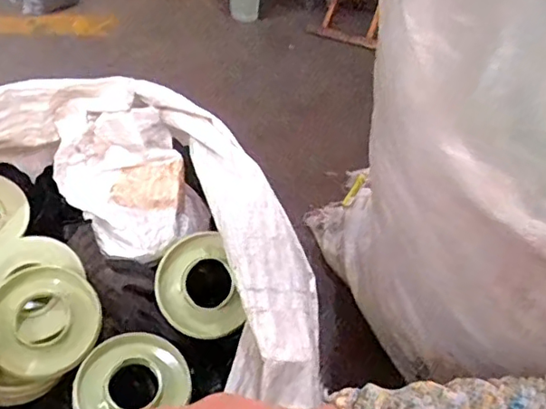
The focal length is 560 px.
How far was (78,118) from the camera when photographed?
747 millimetres

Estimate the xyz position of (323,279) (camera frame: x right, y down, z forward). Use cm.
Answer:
(10.9, 16.0, 121.3)

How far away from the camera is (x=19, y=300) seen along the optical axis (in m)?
0.69

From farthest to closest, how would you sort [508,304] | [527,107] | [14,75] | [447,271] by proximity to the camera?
1. [14,75]
2. [447,271]
3. [508,304]
4. [527,107]

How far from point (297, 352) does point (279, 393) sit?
46 millimetres

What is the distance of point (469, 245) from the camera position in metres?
0.52

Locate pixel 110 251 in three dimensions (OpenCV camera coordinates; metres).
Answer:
(-0.209, 0.060, 0.724)

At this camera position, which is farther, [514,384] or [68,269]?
[68,269]

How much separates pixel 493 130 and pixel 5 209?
63.7 centimetres

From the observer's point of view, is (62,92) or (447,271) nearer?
(447,271)

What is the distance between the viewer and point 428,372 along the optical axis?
0.75 metres

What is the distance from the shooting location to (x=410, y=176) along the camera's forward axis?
0.59 m

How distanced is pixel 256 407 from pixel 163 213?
1.343ft

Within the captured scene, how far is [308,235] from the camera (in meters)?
1.32

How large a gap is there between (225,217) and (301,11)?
1.76 meters

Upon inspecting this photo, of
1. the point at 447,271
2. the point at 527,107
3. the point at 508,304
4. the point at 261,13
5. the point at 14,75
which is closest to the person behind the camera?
the point at 527,107

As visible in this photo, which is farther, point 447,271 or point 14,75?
point 14,75

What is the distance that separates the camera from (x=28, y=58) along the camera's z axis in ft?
5.88

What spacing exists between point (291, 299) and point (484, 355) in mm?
207

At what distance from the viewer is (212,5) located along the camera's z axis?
2.45 metres

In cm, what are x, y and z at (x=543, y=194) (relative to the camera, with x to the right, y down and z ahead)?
(20.2, -0.8, 41.8)

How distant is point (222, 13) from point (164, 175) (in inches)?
73.93

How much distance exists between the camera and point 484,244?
491 millimetres
